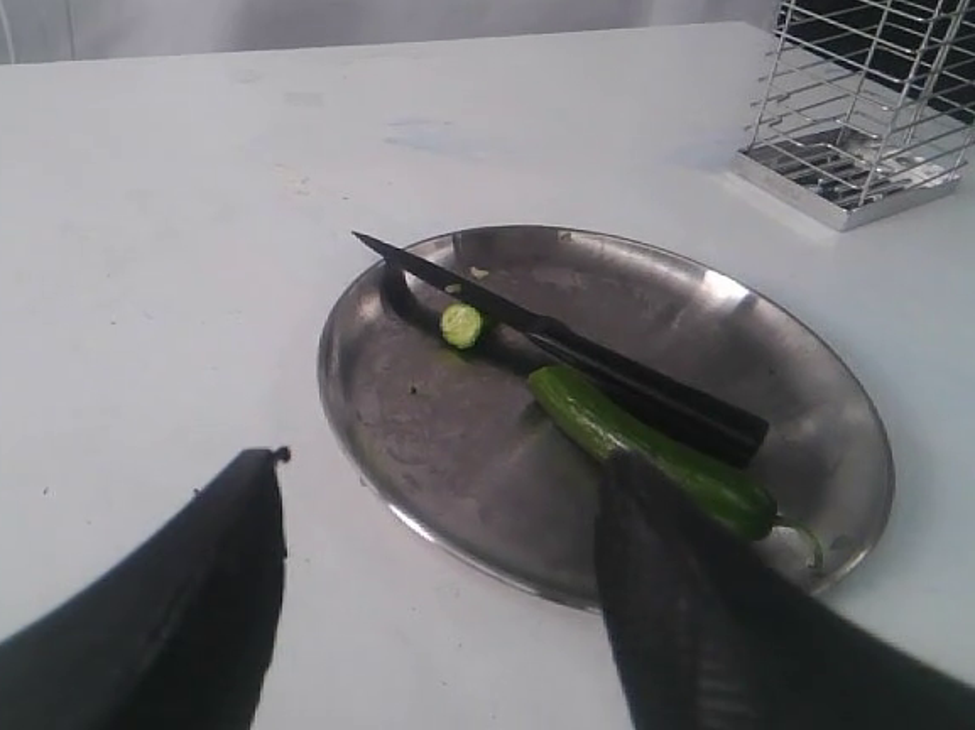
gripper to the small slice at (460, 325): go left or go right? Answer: Right.
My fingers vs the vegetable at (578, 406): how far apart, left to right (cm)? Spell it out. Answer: Right by six centimetres.
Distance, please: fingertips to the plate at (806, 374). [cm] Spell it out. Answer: Thirty-two centimetres.
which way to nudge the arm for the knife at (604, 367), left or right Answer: Right.
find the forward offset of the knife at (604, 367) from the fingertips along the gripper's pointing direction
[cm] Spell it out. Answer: Twenty-three centimetres.
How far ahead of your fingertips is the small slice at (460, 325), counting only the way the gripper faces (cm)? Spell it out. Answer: Twenty-six centimetres.
